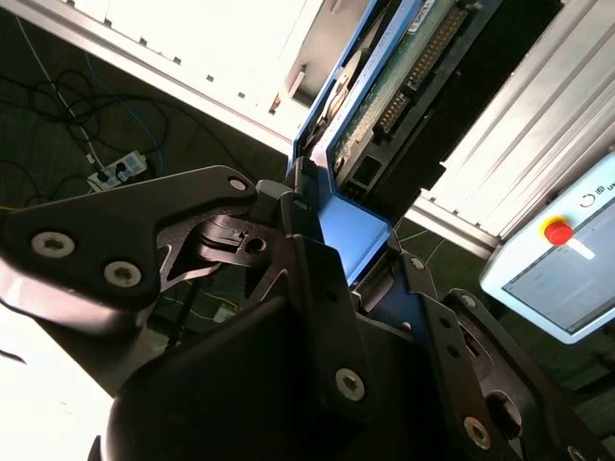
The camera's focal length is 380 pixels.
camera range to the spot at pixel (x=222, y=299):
65.1 inches.
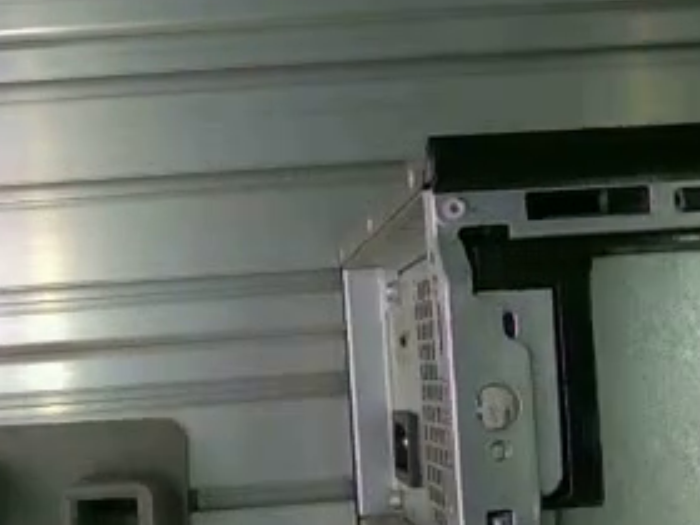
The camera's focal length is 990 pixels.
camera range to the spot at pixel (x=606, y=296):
8.8 inches.
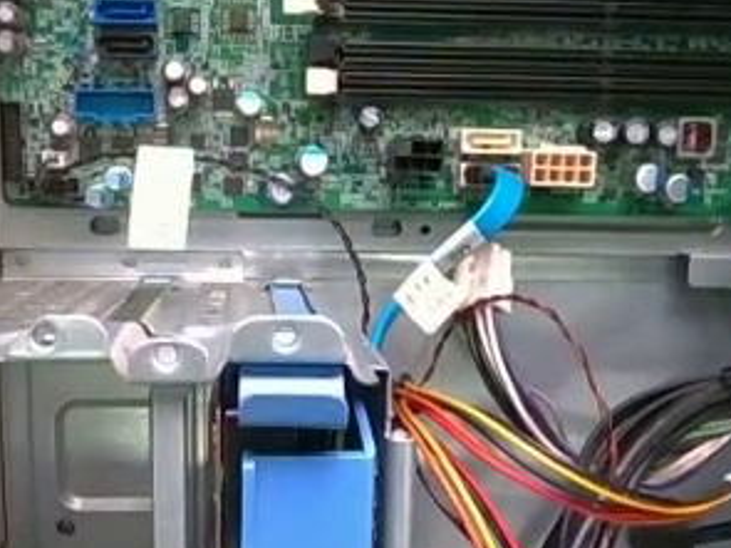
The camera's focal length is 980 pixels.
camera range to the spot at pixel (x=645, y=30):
11.4 inches.
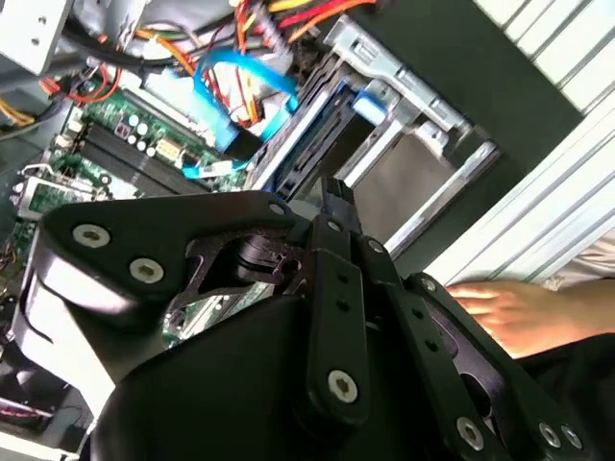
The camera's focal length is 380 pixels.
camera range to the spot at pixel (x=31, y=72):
9.0 inches.
